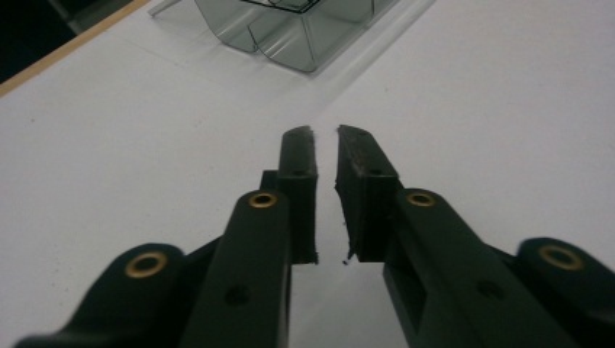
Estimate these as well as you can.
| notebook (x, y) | no notebook in this image |
